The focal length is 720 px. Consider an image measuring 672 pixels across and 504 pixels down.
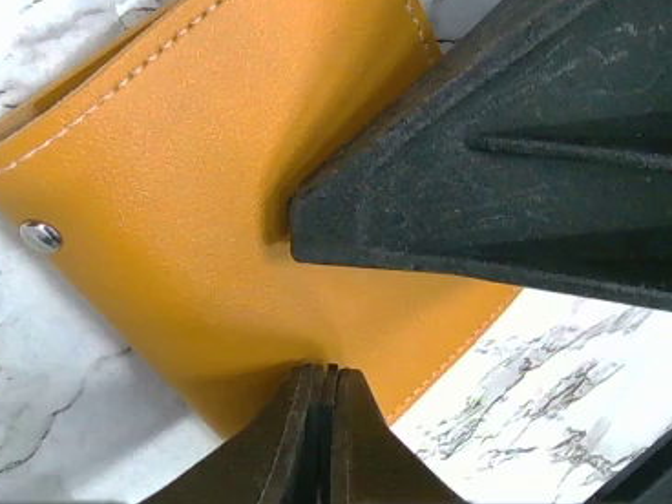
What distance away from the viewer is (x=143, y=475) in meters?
0.153

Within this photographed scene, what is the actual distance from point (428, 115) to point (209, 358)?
6.2 cm

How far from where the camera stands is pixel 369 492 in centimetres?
8.1

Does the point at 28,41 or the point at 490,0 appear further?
the point at 490,0

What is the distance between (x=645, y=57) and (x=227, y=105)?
0.221ft

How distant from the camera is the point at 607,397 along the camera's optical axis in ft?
0.821

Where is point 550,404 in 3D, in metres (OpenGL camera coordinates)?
(0.071, -0.050, -0.232)

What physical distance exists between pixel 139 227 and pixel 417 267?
48 mm

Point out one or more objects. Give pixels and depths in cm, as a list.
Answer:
- metal snap (41, 236): 11.7 cm
- card holder (209, 192): 12.5 cm

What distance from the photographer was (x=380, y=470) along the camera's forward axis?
8.7 cm

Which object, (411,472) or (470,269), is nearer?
(411,472)

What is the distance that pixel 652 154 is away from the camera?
0.111 m

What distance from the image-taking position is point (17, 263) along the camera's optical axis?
125 mm

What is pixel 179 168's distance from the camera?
0.121m

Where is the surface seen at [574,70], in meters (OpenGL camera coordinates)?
(0.037, 0.028, -0.113)

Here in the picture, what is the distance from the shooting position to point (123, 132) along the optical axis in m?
0.114

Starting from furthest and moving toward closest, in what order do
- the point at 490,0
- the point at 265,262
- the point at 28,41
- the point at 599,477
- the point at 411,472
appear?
the point at 599,477, the point at 490,0, the point at 265,262, the point at 28,41, the point at 411,472

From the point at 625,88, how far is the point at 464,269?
39 mm
